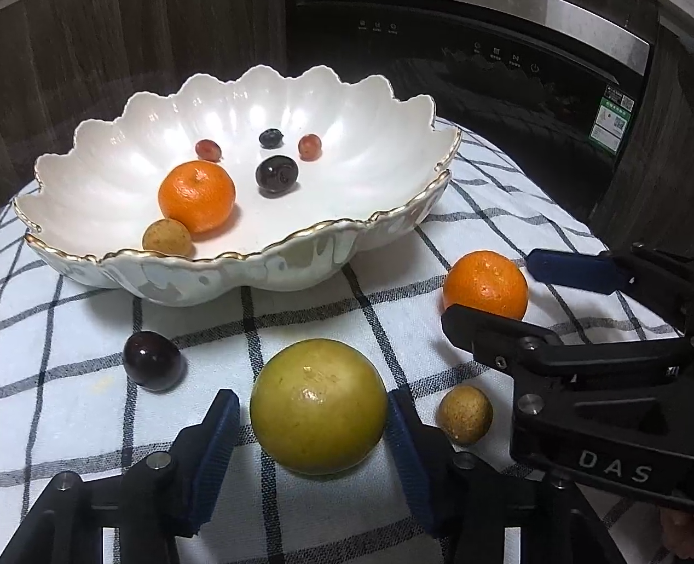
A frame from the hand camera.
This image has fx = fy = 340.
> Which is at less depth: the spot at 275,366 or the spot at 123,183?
The spot at 275,366
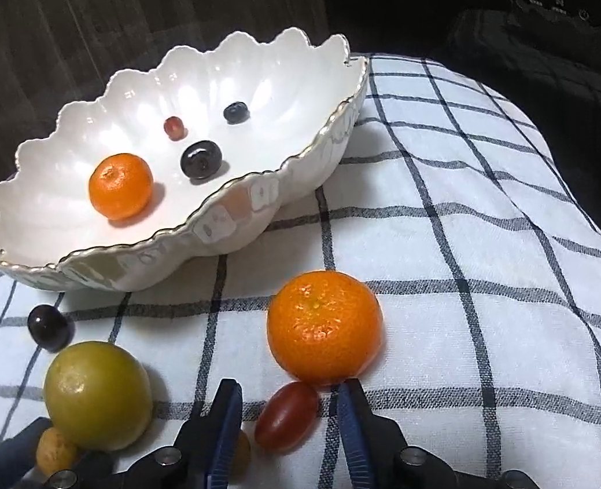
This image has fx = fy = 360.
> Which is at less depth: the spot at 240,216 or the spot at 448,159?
The spot at 240,216
